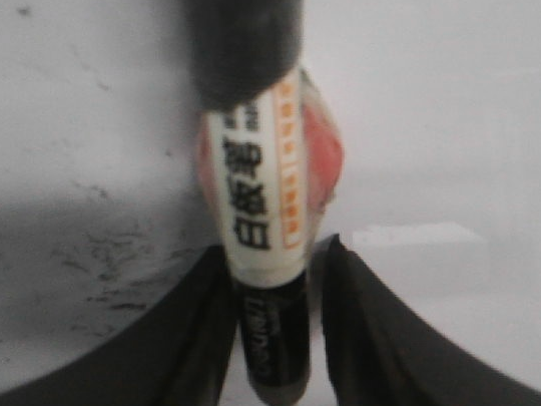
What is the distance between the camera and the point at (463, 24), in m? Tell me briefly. Along the camera's viewing axis, the point at (463, 24) is 0.09 m out.
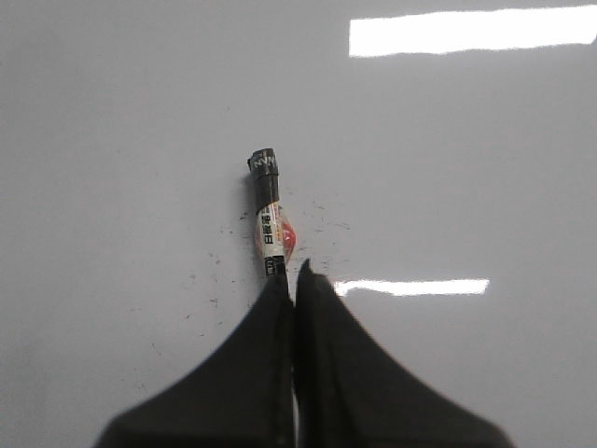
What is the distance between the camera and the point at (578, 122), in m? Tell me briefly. Along the camera's viewing axis, the point at (578, 122) is 0.37 m out.
